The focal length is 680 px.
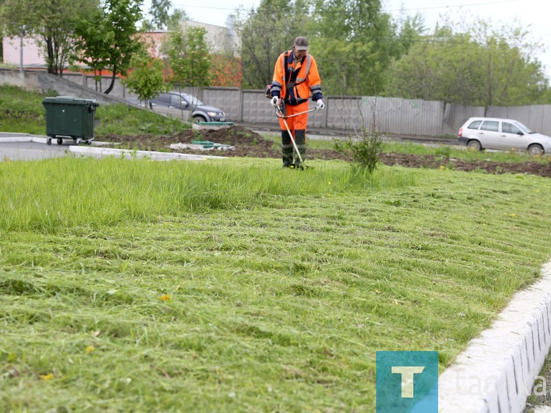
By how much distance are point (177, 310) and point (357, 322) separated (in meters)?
0.89

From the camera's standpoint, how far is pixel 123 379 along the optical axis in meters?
2.41

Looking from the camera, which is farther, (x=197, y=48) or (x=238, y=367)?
(x=197, y=48)

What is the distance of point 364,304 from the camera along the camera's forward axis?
3657 mm

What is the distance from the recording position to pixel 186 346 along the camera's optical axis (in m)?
2.77

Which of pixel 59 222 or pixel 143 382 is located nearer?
pixel 143 382

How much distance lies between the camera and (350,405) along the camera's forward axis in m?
2.50

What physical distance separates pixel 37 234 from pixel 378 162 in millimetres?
6317

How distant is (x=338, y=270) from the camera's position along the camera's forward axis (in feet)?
14.0

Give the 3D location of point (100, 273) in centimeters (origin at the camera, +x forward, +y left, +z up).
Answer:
(367, 94, -36)

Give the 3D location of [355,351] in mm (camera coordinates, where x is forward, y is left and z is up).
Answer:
(2990, -356, -645)

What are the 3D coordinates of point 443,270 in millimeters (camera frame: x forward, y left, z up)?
(4644, -1157, -438)

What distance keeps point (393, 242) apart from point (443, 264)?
566mm

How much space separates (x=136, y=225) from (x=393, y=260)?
6.11ft

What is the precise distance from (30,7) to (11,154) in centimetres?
1391

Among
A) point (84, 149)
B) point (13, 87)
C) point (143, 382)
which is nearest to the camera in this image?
point (143, 382)

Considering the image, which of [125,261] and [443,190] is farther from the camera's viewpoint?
[443,190]

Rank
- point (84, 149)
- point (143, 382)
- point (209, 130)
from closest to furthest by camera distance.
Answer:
point (143, 382) < point (84, 149) < point (209, 130)

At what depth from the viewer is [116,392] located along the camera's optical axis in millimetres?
2336

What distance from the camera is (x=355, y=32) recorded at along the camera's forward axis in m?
54.4

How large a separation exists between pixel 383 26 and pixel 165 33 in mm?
17657

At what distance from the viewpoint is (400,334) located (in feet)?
10.8

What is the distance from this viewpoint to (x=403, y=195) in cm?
799
